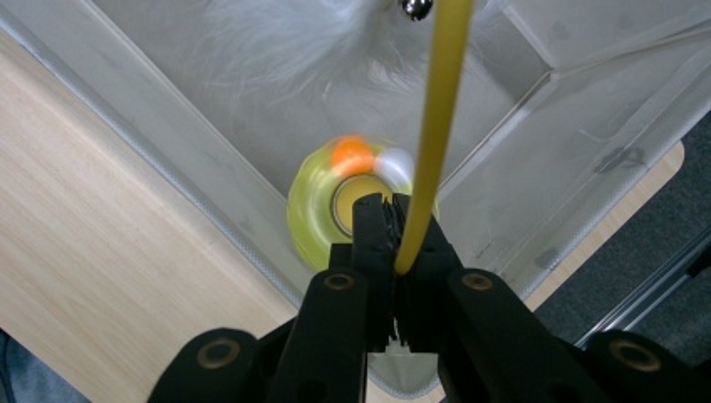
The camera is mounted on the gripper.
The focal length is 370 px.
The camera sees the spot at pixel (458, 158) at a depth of 35.2 cm.
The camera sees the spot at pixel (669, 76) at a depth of 19.9 cm.
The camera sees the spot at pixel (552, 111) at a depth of 30.1 cm.
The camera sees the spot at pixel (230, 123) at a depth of 33.7 cm.
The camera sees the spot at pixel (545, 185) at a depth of 21.7 cm.
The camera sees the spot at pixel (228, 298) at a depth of 35.8 cm.
